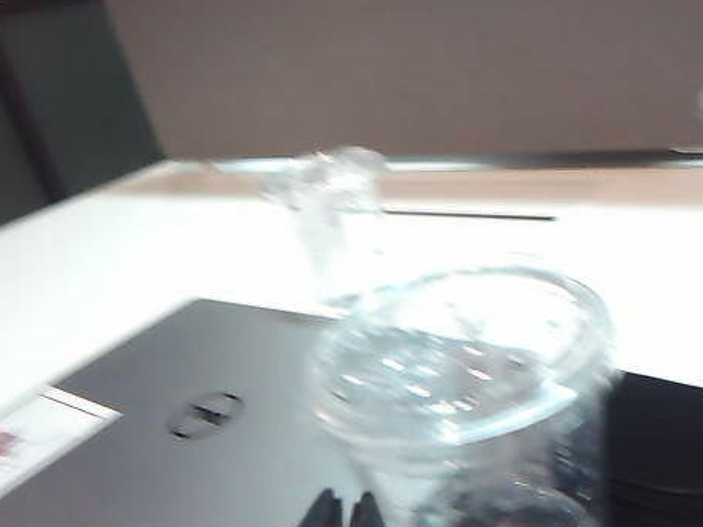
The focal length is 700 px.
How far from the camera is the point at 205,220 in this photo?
88.6 cm

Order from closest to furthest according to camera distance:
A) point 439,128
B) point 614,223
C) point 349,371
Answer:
point 349,371 → point 614,223 → point 439,128

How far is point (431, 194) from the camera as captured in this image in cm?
75.6

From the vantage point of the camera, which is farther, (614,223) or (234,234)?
(234,234)

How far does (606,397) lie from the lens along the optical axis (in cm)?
35.1

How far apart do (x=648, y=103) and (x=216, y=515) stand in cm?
51.7

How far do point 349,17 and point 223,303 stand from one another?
40.6 cm

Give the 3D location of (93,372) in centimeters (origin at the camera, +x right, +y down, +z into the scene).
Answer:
(-18.2, 7.7, 51.9)

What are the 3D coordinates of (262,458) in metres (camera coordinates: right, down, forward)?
(-0.045, 0.099, 0.365)

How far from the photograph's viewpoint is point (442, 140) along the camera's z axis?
802 mm

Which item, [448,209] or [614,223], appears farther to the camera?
[448,209]

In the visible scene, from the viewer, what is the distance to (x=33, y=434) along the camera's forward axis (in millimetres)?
458

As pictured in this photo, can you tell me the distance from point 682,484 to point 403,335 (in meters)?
0.159

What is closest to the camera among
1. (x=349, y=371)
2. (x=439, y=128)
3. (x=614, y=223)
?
(x=349, y=371)

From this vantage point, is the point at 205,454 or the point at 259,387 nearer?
the point at 205,454

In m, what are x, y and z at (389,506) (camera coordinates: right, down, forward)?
(0.011, 0.067, 0.195)

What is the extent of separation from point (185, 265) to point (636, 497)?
55.0 cm

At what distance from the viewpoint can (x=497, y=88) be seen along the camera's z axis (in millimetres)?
721

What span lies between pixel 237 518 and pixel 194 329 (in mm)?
231

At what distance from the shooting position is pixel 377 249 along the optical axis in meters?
0.538

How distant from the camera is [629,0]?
1.942 feet

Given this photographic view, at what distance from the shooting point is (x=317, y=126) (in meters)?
0.928

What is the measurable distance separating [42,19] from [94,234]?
2.851 meters
